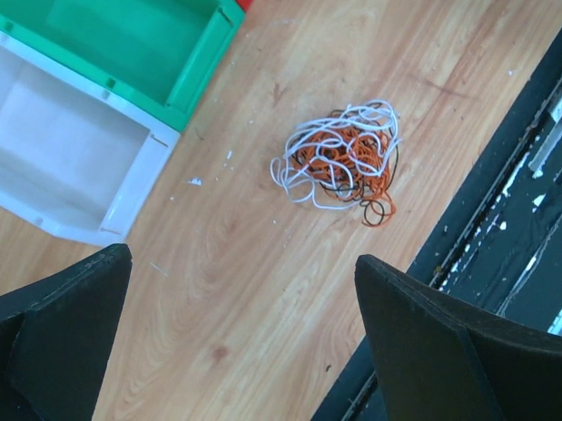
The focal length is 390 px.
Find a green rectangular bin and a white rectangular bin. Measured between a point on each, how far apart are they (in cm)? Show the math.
Green rectangular bin: pixel (141, 37), depth ≈ 37.4 cm
White rectangular bin: pixel (20, 130), depth ≈ 37.6 cm
Offset in the image plane ≈ 14.7 cm
Depth offset = 37.6 - 37.4 = 0.2 cm
Straight-line distance = √(offset in the image plane² + depth offset²) = √(14.7² + 0.2²) = 14.7 cm
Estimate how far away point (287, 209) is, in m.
0.39
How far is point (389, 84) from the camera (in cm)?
38.3
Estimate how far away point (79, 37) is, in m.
0.37
